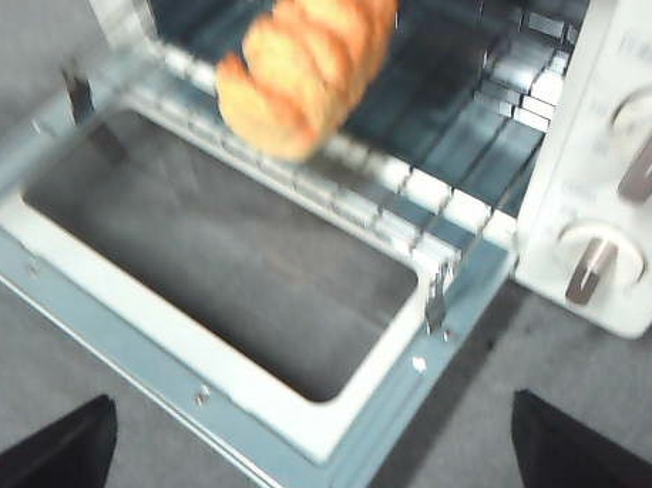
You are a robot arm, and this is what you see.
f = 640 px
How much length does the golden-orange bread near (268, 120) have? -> About 5.7 centimetres.
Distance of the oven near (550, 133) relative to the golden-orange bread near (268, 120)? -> About 12.4 centimetres.
